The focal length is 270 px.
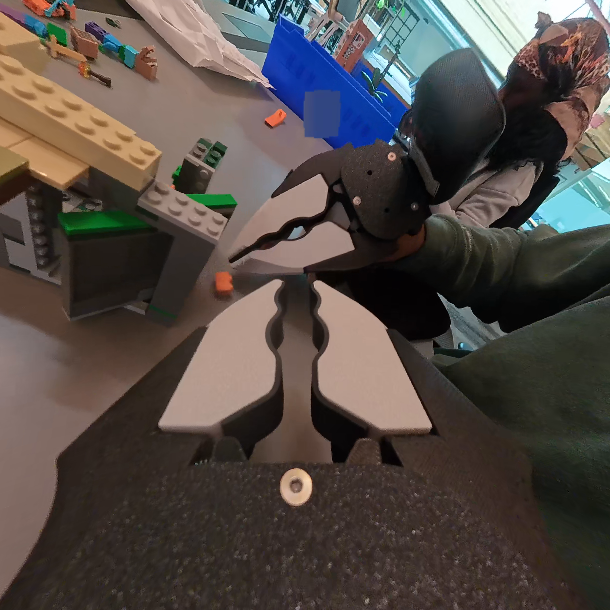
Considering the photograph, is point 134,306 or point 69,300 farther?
point 134,306

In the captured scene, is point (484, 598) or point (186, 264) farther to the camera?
point (186, 264)

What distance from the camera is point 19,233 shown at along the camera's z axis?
115mm

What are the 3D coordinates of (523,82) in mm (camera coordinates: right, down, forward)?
(610, -623, 750)

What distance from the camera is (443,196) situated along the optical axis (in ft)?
0.611

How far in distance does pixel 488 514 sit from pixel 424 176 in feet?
0.604

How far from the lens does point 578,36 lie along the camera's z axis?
0.680 m

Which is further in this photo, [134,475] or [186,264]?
[186,264]

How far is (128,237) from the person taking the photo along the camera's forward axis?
0.108 m

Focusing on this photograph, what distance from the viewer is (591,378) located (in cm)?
21.1

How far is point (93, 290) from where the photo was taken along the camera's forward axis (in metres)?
0.124

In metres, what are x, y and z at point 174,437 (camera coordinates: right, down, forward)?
(-0.030, 0.030, 0.060)

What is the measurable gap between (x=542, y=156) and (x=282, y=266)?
3.319 ft

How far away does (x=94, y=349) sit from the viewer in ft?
0.454

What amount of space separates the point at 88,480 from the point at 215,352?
0.039 m

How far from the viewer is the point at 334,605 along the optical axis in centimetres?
3.7

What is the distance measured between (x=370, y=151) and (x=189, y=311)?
0.566 ft

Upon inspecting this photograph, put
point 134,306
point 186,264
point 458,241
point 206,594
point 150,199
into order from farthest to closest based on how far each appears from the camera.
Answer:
point 458,241 → point 134,306 → point 186,264 → point 150,199 → point 206,594

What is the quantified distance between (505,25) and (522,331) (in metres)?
6.551

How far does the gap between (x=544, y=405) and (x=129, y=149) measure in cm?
31.8

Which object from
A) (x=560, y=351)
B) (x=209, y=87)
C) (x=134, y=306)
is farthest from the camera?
(x=209, y=87)

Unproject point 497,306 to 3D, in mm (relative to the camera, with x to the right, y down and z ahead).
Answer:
(265, 2, 374)

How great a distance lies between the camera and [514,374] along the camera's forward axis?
25.2 cm
